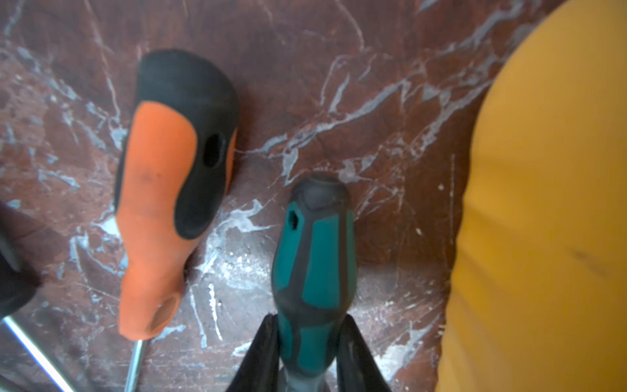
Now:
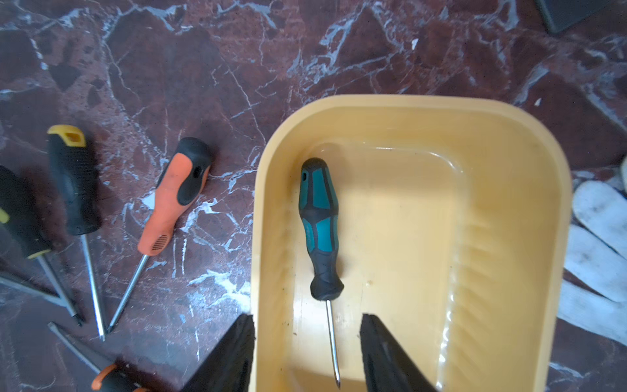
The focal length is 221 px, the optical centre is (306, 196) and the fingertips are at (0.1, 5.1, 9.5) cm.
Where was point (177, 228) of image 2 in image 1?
[189, 268]
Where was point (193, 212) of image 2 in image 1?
[215, 233]
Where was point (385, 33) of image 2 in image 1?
out of view
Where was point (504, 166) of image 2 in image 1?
out of view
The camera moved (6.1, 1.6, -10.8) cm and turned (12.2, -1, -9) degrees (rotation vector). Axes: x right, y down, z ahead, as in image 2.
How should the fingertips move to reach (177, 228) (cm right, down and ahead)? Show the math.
Match in image 1: (189, 268)
Lens distortion: small
Without the rotation = (189, 268) rotated by (-12.2, 1, 9) degrees = (169, 302)
Parallax in y = 302 − 228 = 74 px
Pixels from centre = 302 − 196 = 106 px
Depth = (focal length × move down − pixels from centre × move ahead) ÷ parallax = (221 × 1.6 − 106 × (-10.8)) ÷ 74 = (353.6 − (-1144.8)) ÷ 74 = 1498.4 ÷ 74 = 20.2 cm
Right of the camera ≈ -11.9 cm
Down from the camera ≈ 2.6 cm
From the fingertips = (right, down, depth) − fingertips = (-11.9, 2.6, 20.2) − (0.1, 5.1, 9.5) = (-12.0, -2.5, 10.7) cm
Is that point where the fingertips would close? no
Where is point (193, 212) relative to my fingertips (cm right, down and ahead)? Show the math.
Match in image 1: (215, 233)
Lens distortion: small
Without the rotation = (215, 233) rotated by (-12.2, 1, 9) degrees = (206, 268)
Parallax in y = 268 − 212 = 56 px
Pixels from centre = 268 − 196 = 72 px
Depth = (focal length × move down − pixels from centre × move ahead) ÷ parallax = (221 × 1.6 − 72 × (-10.8)) ÷ 56 = (353.6 − (-777.6)) ÷ 56 = 1131.2 ÷ 56 = 20.2 cm
Right of the camera ≈ -10.3 cm
Down from the camera ≈ 1.3 cm
From the fingertips = (right, down, depth) − fingertips = (-10.3, 1.3, 20.2) − (0.1, 5.1, 9.5) = (-10.4, -3.8, 10.7) cm
Is that point where the fingertips would close? no
